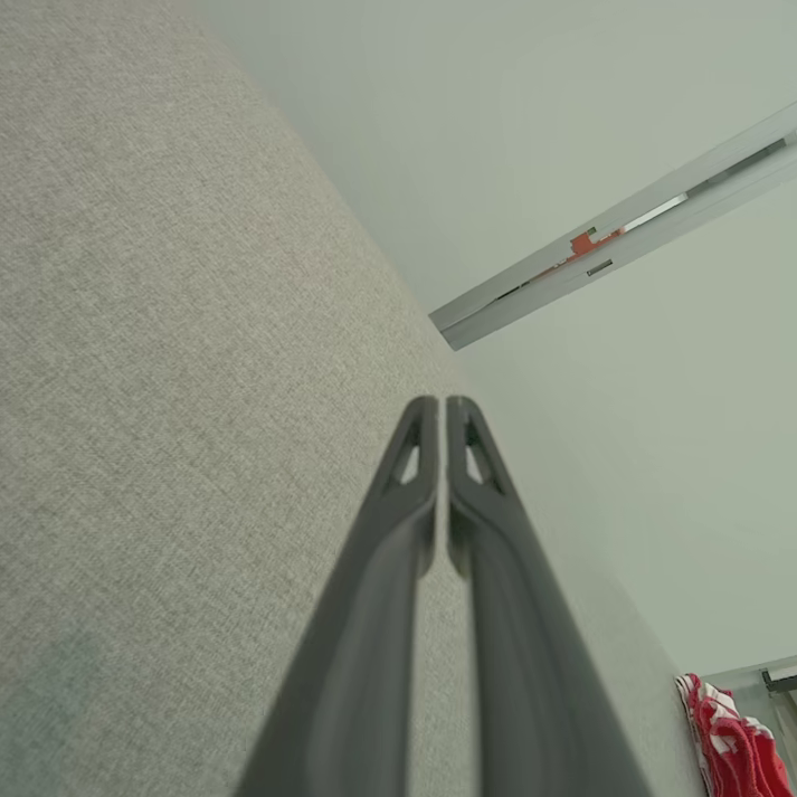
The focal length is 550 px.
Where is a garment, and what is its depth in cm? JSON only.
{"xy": [733, 742], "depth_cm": 51.8}
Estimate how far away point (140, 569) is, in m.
0.17
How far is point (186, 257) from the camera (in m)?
0.24
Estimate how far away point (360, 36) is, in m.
0.62
